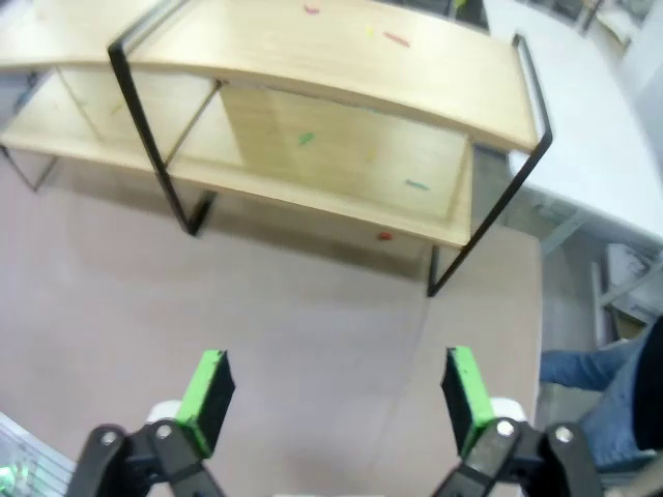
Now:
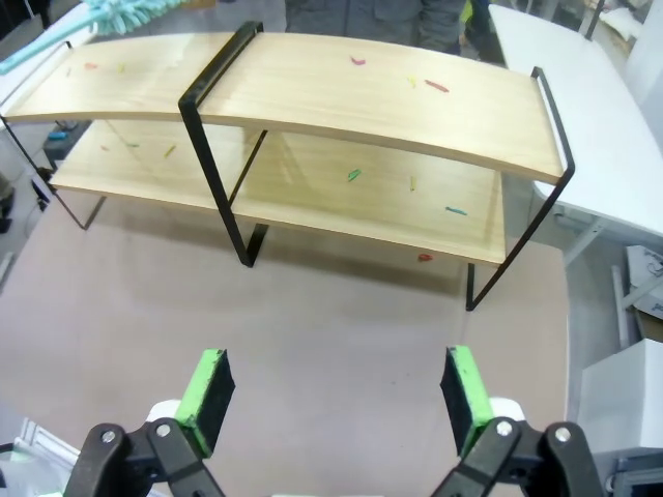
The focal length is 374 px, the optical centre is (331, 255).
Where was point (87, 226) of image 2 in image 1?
[37, 188]
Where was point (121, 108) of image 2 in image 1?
[58, 60]
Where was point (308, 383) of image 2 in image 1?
[245, 366]
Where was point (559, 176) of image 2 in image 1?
[534, 143]
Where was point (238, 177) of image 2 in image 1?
[179, 136]
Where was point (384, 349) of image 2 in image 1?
[332, 334]
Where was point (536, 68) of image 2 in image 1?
[517, 36]
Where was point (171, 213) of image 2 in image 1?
[121, 177]
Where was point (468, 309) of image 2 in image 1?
[429, 294]
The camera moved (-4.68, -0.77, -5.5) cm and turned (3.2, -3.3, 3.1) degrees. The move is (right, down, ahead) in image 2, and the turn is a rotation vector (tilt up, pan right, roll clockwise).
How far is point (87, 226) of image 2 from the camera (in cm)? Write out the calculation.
Same point in image 1: (37, 188)
Lens distortion: too large to triangulate
Depth by eye: about 71.0 cm
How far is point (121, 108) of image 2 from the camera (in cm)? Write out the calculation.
Same point in image 1: (58, 60)
Lens distortion: too large to triangulate
Depth by eye: about 38.6 cm
